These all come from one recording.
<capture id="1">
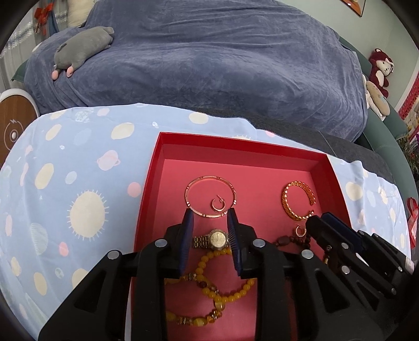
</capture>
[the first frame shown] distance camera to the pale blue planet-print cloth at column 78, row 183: 17cm.
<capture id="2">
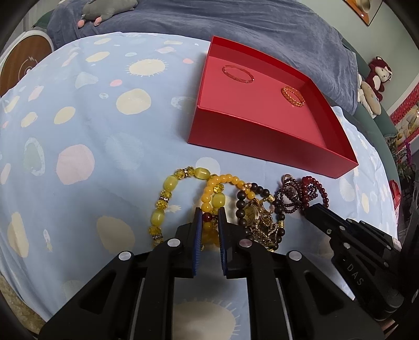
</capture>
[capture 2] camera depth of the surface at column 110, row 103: 16cm.
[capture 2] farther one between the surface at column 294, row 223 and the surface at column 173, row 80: The surface at column 173, row 80.
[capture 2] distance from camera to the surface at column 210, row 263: 11cm.
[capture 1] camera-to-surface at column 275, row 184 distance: 21cm.
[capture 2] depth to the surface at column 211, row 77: 23cm.
